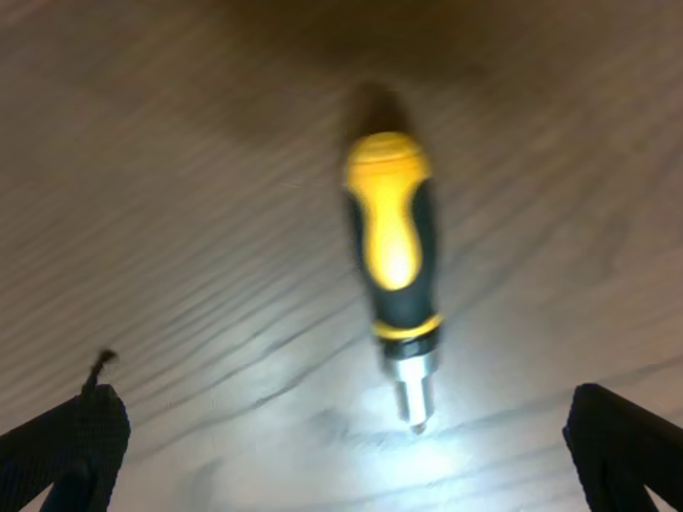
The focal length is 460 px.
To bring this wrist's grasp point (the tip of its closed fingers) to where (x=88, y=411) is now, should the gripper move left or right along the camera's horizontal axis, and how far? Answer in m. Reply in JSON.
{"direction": "left", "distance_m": 0.045}

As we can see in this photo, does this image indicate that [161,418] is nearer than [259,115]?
No

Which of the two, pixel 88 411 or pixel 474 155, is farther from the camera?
pixel 474 155

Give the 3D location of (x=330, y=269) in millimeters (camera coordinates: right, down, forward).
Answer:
(-4, 5, 177)

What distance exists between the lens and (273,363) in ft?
0.618

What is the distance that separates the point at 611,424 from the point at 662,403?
14.3cm

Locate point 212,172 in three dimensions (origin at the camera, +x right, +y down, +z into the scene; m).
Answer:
(-0.047, -0.030, 0.167)

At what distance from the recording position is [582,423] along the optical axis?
0.090 m

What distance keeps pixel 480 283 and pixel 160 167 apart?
0.417 ft

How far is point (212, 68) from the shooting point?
0.516 feet

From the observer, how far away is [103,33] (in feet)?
0.508

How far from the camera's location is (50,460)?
0.071 metres

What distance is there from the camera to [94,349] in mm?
188

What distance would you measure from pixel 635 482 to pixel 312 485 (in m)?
0.157

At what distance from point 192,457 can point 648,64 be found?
0.765ft

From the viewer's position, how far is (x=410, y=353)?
16.4 centimetres

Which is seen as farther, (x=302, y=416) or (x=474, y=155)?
(x=302, y=416)

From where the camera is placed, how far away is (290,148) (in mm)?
164

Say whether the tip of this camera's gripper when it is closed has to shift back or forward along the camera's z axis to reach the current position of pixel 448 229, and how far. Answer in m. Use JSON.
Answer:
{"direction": "forward", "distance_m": 0.077}

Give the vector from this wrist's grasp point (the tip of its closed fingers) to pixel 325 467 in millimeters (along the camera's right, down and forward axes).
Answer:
(-7, 58, 107)

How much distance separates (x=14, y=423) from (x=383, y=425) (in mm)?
159

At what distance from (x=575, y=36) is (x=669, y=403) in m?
0.152

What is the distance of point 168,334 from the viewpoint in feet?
0.609

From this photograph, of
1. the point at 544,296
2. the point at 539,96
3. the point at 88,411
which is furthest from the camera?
the point at 544,296

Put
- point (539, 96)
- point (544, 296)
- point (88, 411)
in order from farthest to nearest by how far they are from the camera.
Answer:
point (544, 296) > point (539, 96) > point (88, 411)

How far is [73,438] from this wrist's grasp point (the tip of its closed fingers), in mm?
49

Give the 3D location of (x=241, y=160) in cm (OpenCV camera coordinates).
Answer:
(-3.6, -3.5, 16.6)
